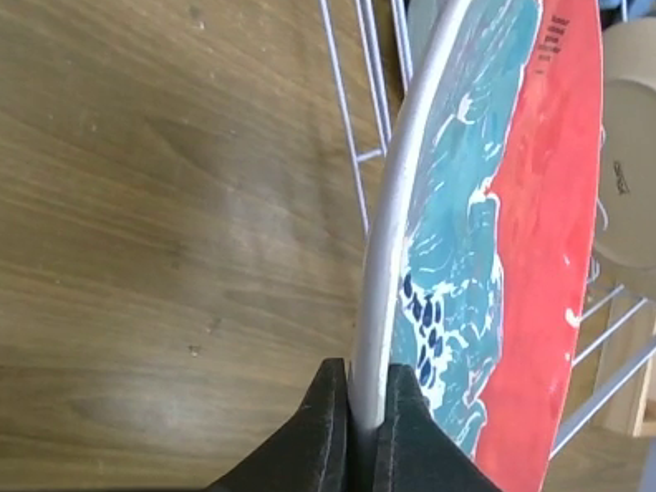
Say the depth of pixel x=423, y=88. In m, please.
0.115 m.
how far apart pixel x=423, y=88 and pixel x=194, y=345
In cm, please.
25.6 cm.
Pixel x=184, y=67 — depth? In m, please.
0.327 m.
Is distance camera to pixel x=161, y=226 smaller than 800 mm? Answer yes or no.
Yes.
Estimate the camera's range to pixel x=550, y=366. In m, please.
0.259 m.
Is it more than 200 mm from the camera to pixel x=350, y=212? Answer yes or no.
Yes.
